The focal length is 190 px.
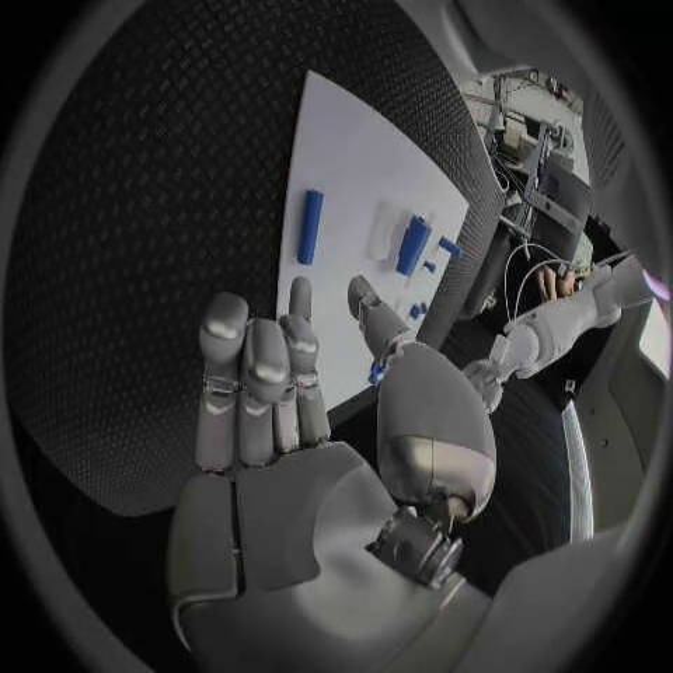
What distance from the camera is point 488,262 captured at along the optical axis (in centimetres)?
112.1

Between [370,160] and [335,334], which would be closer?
[370,160]

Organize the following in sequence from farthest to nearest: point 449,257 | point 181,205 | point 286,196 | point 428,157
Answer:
point 449,257 > point 428,157 > point 286,196 > point 181,205

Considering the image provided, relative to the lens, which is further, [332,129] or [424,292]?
[424,292]

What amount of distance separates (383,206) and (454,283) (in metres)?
0.42

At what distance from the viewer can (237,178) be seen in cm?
10.7

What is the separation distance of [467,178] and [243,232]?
0.40 m

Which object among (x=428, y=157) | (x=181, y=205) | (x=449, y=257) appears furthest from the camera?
(x=449, y=257)

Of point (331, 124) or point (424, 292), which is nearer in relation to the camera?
point (331, 124)

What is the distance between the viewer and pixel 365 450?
499 millimetres

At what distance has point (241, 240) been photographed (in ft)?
0.44

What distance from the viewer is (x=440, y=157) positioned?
7.81 inches

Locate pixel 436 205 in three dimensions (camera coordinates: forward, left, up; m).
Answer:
(0.239, -0.163, 0.162)

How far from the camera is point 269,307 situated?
0.595ft

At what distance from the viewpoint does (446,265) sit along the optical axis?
370mm

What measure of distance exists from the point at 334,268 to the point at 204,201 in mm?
135

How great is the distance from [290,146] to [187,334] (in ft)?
0.51

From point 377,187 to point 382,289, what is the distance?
12.2 cm

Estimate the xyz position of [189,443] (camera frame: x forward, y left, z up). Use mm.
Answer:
(202, 198, -121)

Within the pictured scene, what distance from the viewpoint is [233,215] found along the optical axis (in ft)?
0.39

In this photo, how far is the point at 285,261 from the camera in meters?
0.16

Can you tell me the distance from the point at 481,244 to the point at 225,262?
712 mm

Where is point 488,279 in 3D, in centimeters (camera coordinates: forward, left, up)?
(115.6, -124.1, 35.3)
